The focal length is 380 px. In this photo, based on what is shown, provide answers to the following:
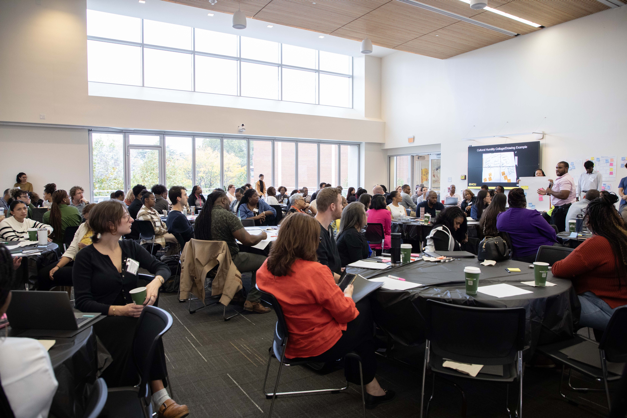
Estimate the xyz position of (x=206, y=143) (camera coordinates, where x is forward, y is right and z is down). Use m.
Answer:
(11.92, -3.32, -2.03)

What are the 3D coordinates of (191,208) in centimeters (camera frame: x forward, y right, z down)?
(788, -249, -1)

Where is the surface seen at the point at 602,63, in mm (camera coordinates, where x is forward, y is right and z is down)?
(8188, 6159, -3090)

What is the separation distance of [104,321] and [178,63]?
37.0 feet

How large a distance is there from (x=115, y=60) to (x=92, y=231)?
9462 millimetres

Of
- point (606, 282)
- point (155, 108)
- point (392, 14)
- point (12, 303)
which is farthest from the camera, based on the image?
point (155, 108)

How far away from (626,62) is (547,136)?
6.70ft

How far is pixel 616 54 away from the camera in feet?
26.2

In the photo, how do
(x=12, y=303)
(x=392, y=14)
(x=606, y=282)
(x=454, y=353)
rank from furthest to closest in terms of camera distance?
(x=392, y=14) > (x=606, y=282) > (x=454, y=353) > (x=12, y=303)

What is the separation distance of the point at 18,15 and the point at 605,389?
12.4m

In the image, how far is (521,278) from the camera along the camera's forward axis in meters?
2.59

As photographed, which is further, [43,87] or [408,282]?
[43,87]

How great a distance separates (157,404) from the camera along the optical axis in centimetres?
220

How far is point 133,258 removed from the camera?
2553mm

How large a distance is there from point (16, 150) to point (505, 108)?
40.8 feet

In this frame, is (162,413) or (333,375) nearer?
(162,413)

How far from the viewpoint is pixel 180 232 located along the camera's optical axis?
4.77 m

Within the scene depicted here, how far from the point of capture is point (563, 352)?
2207 mm

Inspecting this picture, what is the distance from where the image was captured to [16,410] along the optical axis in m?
1.00

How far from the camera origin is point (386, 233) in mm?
5297

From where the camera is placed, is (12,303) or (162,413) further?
(162,413)

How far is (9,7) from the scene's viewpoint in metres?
9.01

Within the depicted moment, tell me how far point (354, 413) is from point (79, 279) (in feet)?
5.94
